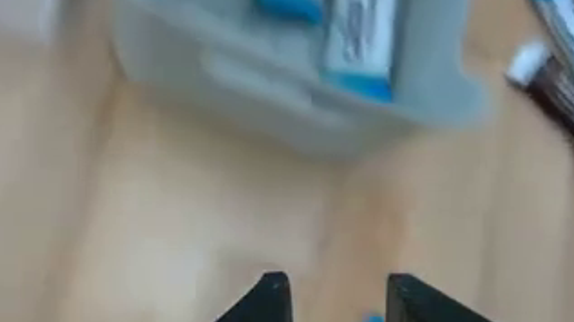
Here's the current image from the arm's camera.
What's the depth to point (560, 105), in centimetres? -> That's 31.7 centimetres.
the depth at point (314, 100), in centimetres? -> Roughly 19.5 centimetres from the viewpoint.
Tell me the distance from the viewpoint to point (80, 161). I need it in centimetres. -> 23.2 centimetres, roughly.
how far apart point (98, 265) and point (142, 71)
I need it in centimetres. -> Somewhere around 7.7 centimetres.
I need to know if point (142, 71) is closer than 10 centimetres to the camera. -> No.
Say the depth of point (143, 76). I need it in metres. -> I'd estimate 0.233 metres.
